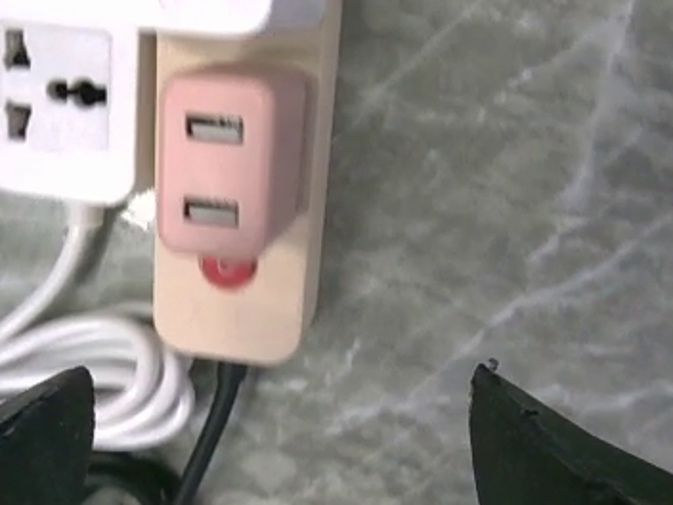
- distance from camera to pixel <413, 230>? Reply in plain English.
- I'd estimate 0.238 meters.
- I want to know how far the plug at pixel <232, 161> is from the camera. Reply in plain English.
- Close to 0.160 meters.
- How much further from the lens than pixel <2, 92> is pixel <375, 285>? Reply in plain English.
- By about 0.036 meters.
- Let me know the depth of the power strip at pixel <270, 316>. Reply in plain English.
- The depth is 0.219 meters.
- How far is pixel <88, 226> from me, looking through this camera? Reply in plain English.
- I'd estimate 0.234 meters.
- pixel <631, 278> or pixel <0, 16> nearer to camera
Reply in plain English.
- Pretty sure it's pixel <0, 16>.
